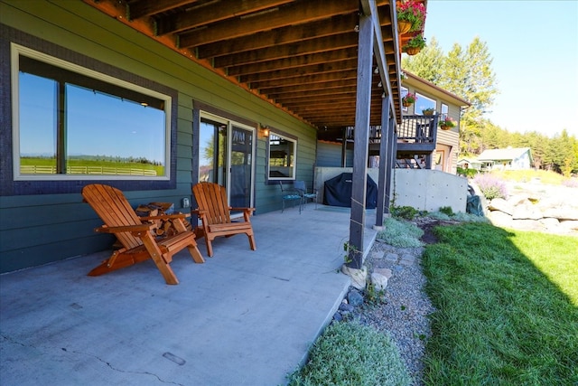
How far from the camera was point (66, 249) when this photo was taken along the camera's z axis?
2.73 meters

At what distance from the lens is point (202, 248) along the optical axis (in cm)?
333

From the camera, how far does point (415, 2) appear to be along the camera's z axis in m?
3.41

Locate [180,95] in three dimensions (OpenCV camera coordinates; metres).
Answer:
(-1.52, -1.36, 3.81)

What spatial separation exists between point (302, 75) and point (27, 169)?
3746 millimetres

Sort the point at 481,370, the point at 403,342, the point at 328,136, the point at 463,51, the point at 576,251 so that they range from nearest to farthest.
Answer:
1. the point at 481,370
2. the point at 403,342
3. the point at 576,251
4. the point at 328,136
5. the point at 463,51

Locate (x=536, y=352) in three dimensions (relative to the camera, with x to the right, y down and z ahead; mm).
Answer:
(1614, 1039, 1789)

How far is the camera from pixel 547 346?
1.84 meters

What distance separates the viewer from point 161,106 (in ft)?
11.9

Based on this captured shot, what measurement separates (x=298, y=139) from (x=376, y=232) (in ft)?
13.5

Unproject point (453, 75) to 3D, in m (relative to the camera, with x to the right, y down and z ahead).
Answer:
(13.00, -9.26, 21.59)

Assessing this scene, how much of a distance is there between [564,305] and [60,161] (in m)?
4.90

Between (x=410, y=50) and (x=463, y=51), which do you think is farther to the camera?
(x=463, y=51)

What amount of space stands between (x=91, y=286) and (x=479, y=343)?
285 cm

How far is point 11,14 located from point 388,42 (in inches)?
148

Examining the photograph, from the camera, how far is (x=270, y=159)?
6477 millimetres

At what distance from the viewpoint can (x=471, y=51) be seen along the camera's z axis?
2117cm

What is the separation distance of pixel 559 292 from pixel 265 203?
4.81m

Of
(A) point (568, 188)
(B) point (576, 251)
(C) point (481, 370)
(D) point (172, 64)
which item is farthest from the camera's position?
(A) point (568, 188)

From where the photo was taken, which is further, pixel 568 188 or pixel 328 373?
pixel 568 188

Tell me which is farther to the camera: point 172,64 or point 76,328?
point 172,64

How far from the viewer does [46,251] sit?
8.44 ft

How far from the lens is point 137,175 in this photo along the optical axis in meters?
3.40
